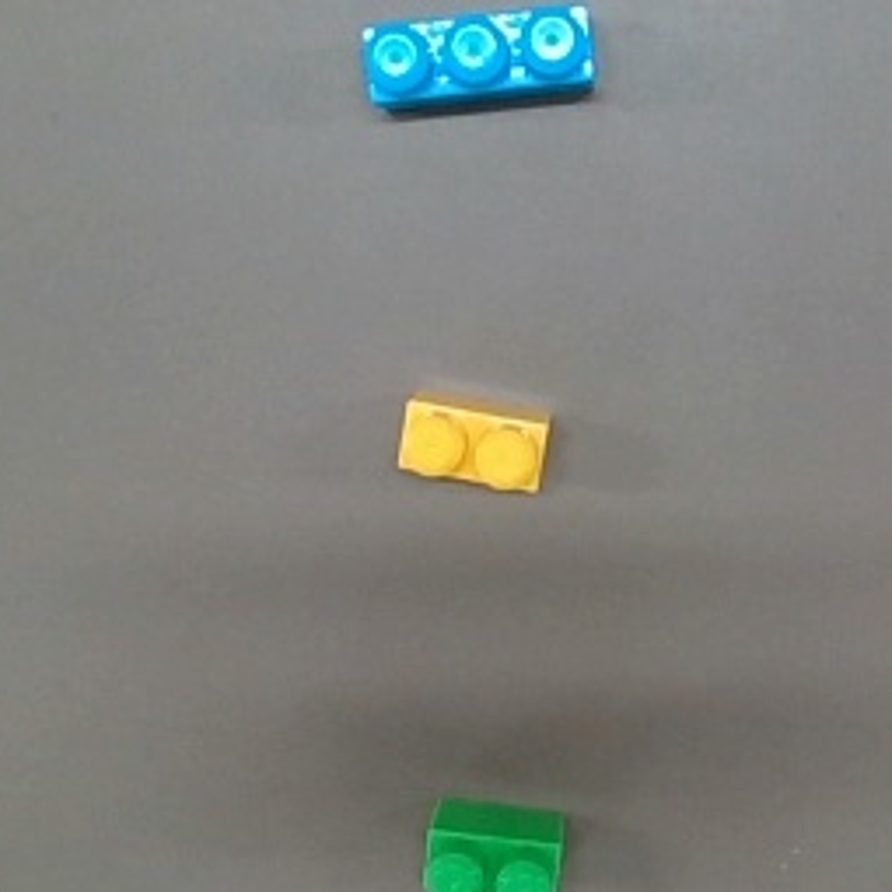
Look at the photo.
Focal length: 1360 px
Is the width of the blue three-stud brick at (508, 54) smaller than 0.58 inches? (yes/no)
Answer: No.
Using the wrist camera's axes, express the position of the blue three-stud brick at (508, 54) relative to the yellow block at (477, 442) as left/right, up/down and forward/back distances. Measure in inches.
Answer: Right: 0.6 inches; up: 6.2 inches; back: 1.6 inches.
Down or up in the picture: which way must the green brick at (501, 851) go to end up at the blue three-stud brick at (508, 54)?
Answer: Up.
